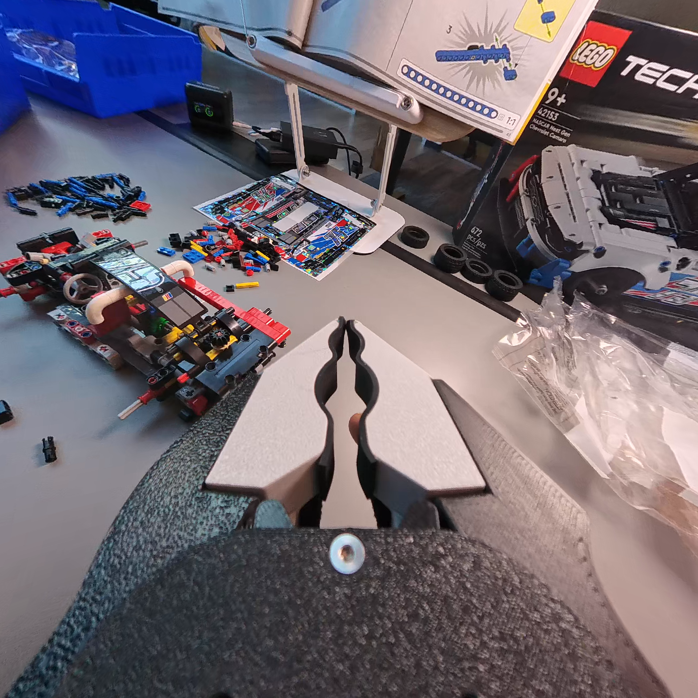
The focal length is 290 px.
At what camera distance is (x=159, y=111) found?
0.56 m

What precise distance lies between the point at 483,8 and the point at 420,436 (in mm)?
386

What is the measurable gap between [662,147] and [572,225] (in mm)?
90

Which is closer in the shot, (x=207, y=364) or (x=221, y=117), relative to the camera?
(x=207, y=364)

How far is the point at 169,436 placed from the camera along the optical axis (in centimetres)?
20.5

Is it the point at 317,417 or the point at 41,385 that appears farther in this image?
the point at 41,385

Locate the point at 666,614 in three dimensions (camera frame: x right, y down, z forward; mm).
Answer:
(217, 182, 200)

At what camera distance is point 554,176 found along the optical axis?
0.34m

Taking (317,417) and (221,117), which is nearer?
(317,417)

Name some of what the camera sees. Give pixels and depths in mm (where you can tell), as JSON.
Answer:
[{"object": "open instruction booklet", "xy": [453, 57], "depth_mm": 275}, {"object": "sticker sheet", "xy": [288, 222], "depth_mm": 408}, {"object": "set box", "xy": [604, 188], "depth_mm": 318}, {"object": "partly built car chassis", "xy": [150, 313]}, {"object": "grey table", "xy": [377, 295], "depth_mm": 355}]

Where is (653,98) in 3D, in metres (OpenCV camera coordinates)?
(0.282, -0.231, 0.271)

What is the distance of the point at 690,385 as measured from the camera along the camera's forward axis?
0.27 m

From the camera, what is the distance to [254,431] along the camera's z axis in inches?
3.00

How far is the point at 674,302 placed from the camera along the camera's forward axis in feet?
1.05

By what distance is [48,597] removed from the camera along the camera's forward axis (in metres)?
0.15

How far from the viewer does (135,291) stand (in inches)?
7.67

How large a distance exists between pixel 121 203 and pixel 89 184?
63 mm

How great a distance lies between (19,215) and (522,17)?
0.52 meters
